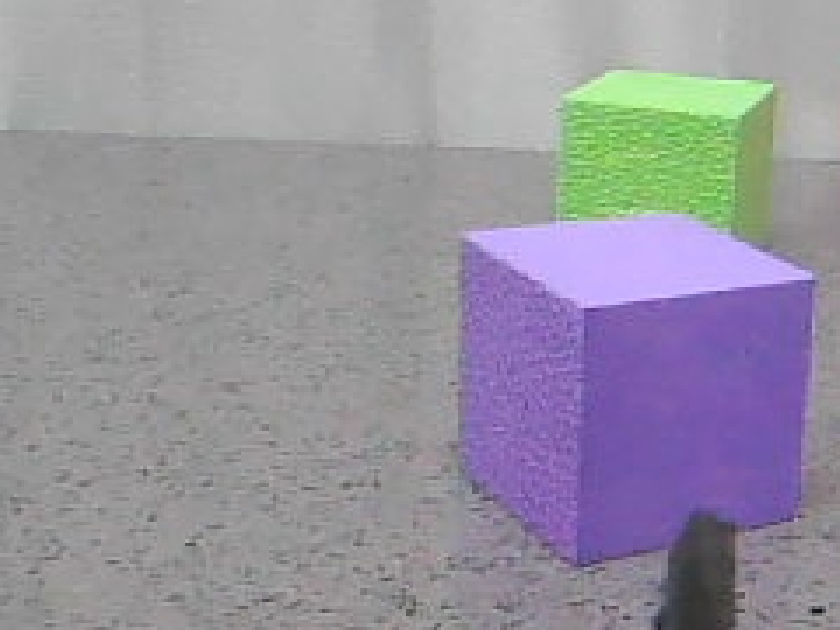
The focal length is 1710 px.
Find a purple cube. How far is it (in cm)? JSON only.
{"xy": [635, 351], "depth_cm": 36.0}
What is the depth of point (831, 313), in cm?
55.2
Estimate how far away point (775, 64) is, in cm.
75.6
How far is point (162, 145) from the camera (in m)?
0.723
